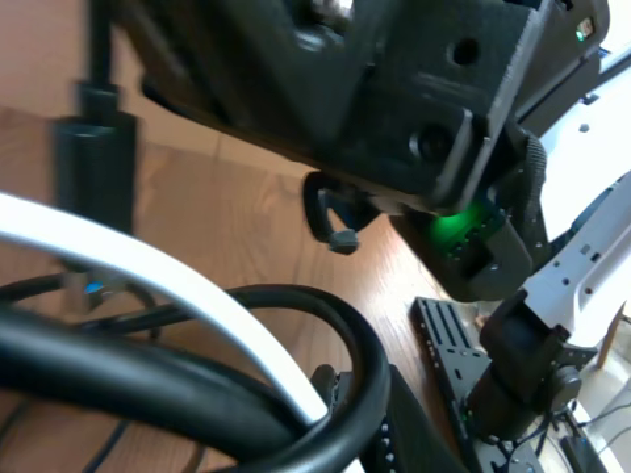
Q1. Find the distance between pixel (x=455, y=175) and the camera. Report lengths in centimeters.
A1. 8.0 centimeters or so.

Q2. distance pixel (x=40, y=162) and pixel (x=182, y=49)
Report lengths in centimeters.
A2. My estimate is 71.1 centimeters.

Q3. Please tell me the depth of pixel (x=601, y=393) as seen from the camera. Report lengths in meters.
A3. The depth is 1.775 meters.

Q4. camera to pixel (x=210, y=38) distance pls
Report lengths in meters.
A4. Pixel (x=210, y=38) sits about 0.066 meters away.

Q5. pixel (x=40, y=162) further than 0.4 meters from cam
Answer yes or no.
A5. yes

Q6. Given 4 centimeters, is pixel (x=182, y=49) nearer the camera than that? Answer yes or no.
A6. no

